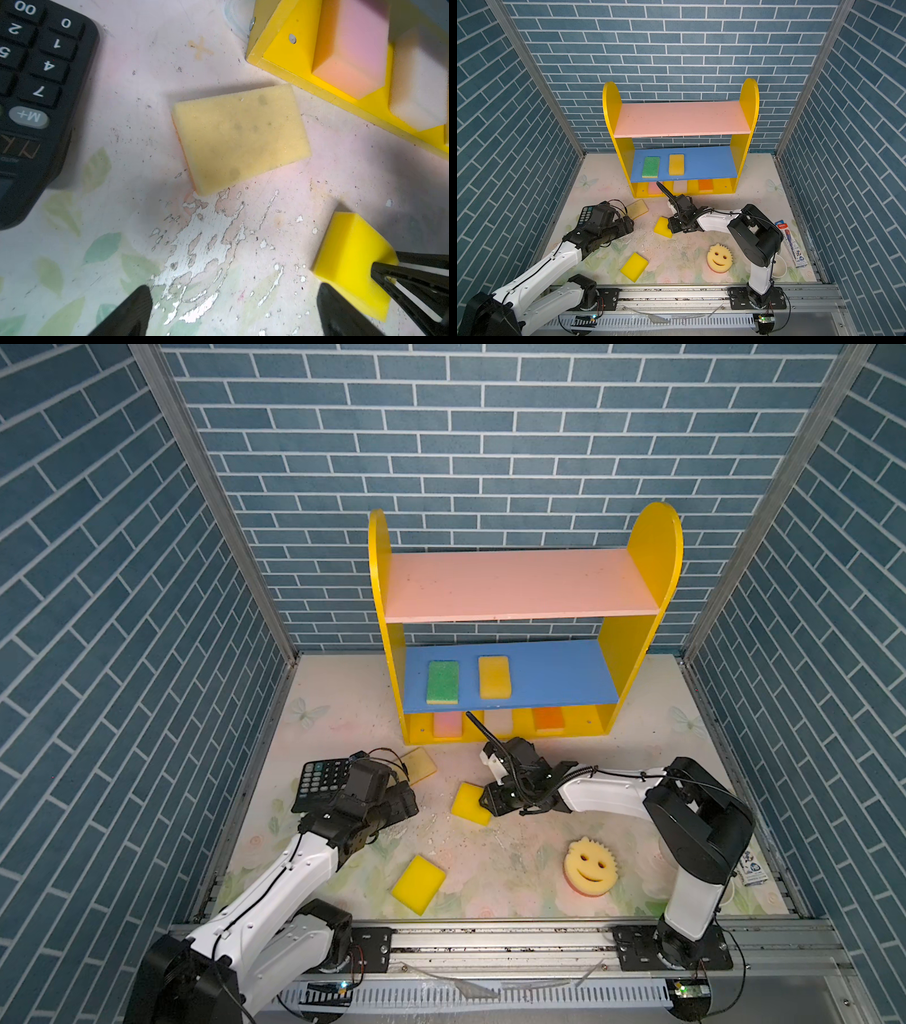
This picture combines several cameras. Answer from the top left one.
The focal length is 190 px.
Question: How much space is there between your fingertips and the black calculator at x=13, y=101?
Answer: Something like 6.3 inches.

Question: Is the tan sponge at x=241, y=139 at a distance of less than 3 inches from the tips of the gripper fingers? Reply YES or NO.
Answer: NO

